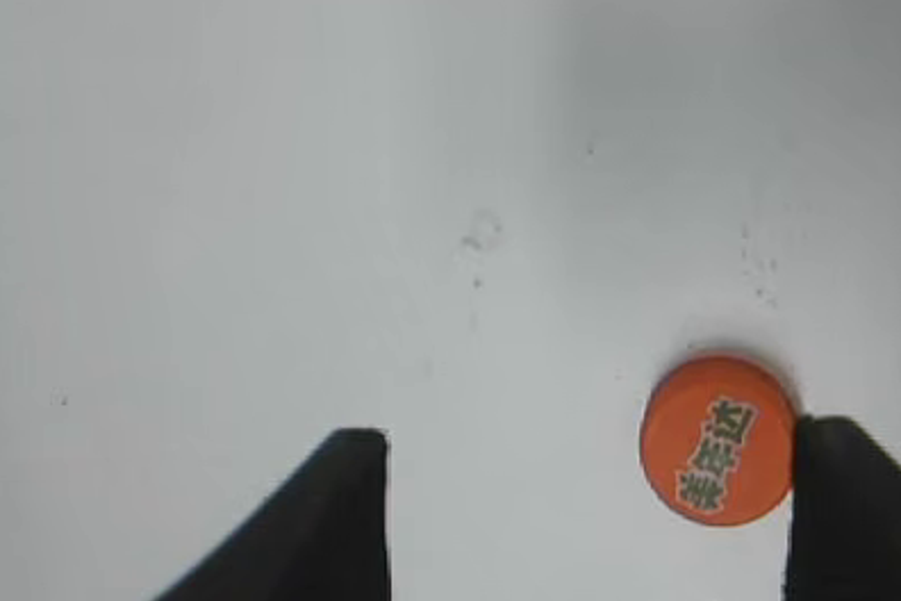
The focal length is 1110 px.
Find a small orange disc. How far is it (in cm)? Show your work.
Location: (720, 438)
Opposite edges: (709, 524), (725, 352)
Size in the image = sqrt((725 - 709)**2 + (524 - 352)**2) = 173 px
Physical size ~ 3.3 cm
Depth = focal length * physical size / size in the image = 1110 * 3.3 / 173 = 21.2 cm
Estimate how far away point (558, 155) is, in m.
0.206
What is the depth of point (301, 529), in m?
0.093
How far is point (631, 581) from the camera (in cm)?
22.5
